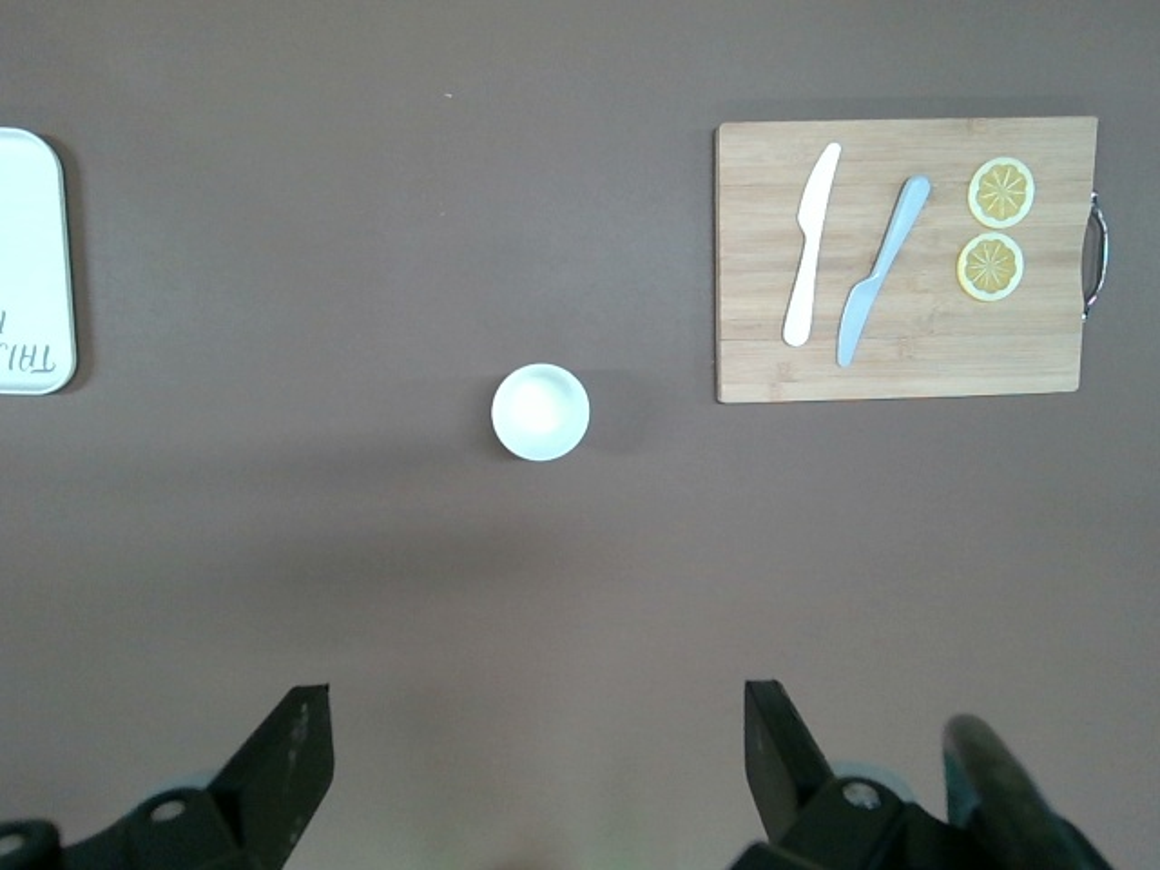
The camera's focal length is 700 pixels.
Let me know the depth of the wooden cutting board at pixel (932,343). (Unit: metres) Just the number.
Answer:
0.621
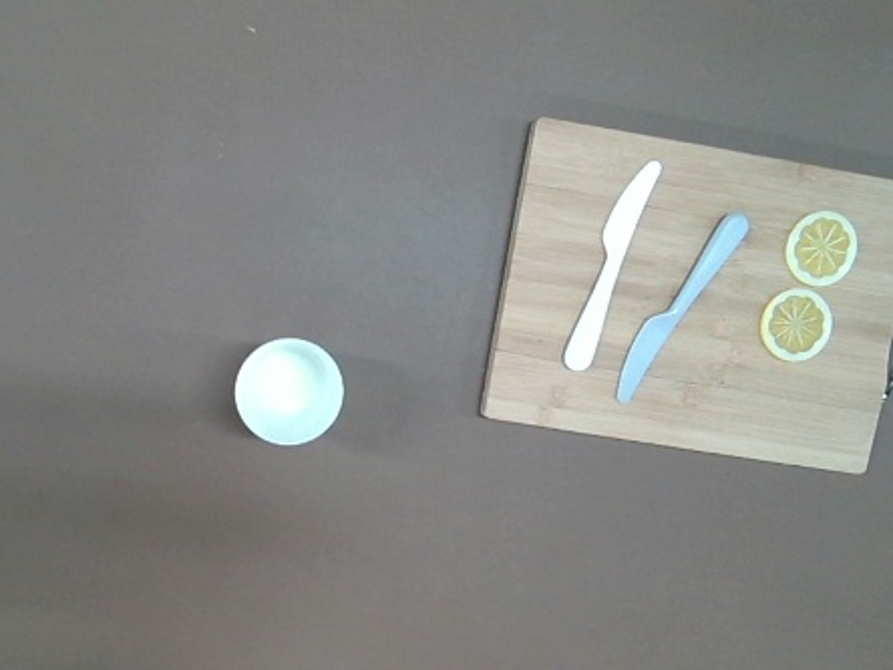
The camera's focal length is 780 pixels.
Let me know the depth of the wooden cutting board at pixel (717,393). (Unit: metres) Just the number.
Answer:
0.633
